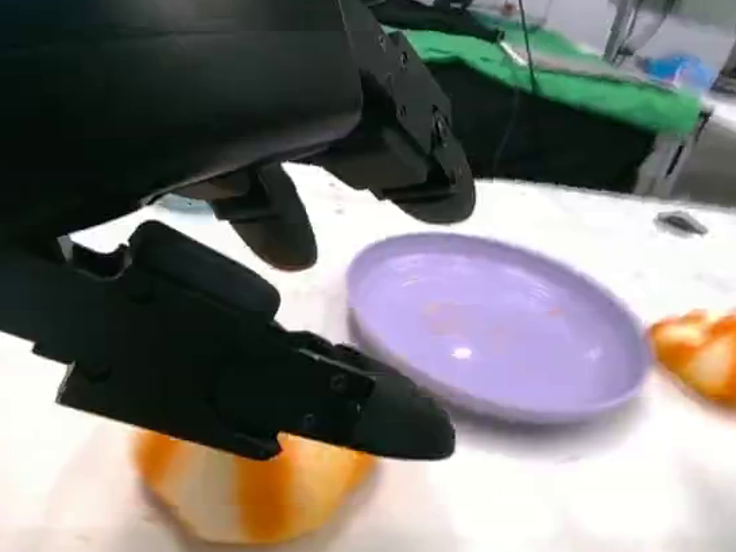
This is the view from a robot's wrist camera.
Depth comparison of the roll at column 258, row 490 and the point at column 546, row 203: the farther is the point at column 546, row 203.
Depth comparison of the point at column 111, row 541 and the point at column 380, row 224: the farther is the point at column 380, row 224.
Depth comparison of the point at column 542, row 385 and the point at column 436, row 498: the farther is the point at column 542, row 385.
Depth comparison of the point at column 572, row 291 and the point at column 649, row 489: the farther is the point at column 572, row 291.
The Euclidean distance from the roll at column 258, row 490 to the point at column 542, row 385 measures 187 millimeters.
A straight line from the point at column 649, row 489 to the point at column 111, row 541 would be 252 millimeters long.
